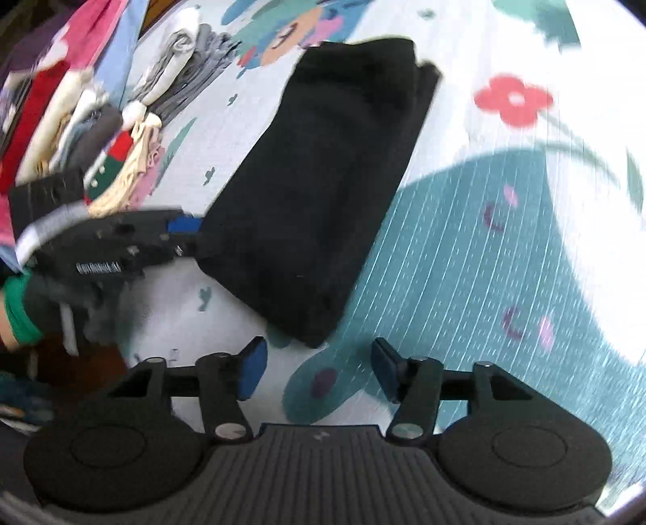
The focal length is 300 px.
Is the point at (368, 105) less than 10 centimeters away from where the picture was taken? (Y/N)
N
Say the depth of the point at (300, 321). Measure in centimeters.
18.7 centimeters
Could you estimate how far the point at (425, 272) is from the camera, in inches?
6.5 inches
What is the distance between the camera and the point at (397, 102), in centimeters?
18.3 centimeters
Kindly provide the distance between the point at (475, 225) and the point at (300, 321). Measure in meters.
0.121 meters
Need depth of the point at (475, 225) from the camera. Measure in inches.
6.1 inches
